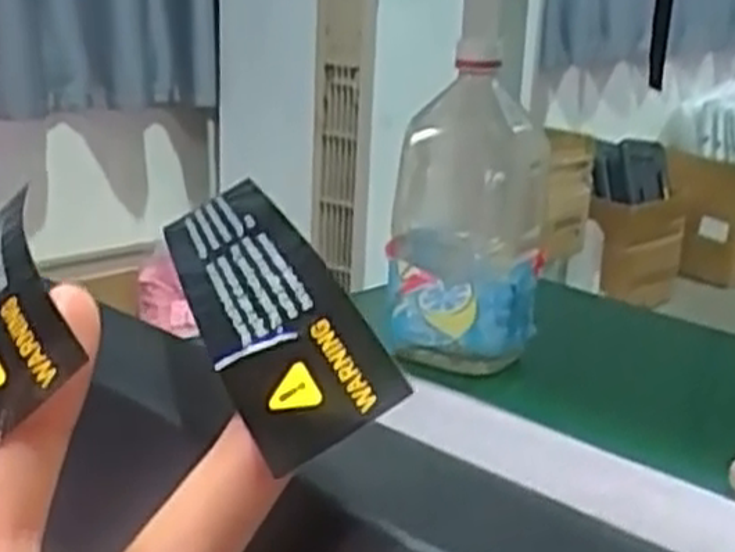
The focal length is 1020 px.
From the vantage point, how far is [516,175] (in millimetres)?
653

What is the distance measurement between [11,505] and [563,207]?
2.565 meters

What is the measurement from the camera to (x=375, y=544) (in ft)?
0.533

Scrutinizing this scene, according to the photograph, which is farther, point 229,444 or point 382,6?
point 382,6

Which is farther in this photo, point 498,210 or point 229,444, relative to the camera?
point 498,210

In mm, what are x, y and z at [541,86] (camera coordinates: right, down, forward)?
(470, -512, 2801)

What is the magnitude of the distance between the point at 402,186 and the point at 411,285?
7.4 centimetres

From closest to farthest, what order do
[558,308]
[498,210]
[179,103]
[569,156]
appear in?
1. [498,210]
2. [558,308]
3. [179,103]
4. [569,156]

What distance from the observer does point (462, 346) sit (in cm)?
69.0

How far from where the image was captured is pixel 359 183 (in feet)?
6.612

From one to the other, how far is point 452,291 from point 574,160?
1966 mm

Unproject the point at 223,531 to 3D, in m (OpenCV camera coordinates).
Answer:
(-0.022, 0.039, 0.156)

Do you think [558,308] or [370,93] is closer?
[558,308]

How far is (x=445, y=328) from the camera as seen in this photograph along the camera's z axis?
68.9cm

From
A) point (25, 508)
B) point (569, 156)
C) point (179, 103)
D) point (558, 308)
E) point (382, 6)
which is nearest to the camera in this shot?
point (25, 508)

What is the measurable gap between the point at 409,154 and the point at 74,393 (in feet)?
1.848

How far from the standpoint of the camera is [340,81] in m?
1.881

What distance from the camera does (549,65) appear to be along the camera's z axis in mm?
2734

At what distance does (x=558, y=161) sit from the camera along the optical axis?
2544 mm

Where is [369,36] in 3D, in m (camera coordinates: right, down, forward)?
(0.003, -0.414, 1.783)

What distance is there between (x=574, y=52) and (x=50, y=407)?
275.0cm

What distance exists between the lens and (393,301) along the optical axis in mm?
716

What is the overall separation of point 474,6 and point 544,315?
294 mm
